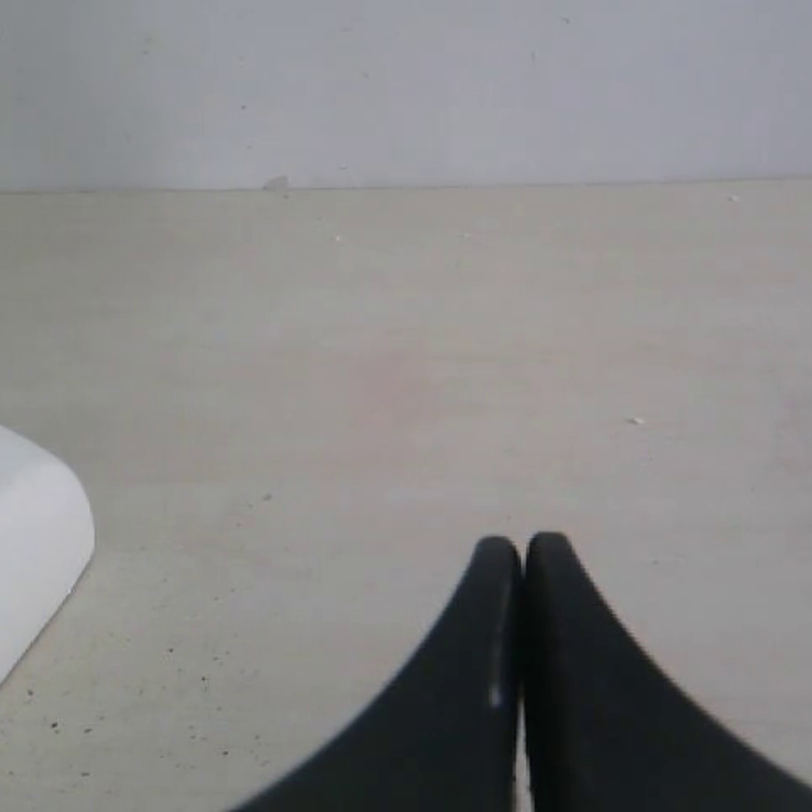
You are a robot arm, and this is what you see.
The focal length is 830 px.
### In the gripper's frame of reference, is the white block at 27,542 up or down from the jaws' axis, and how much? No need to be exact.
Down 4 inches

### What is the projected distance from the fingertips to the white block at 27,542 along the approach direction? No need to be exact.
Approximately 7 inches

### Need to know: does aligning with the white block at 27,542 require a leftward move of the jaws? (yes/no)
Yes

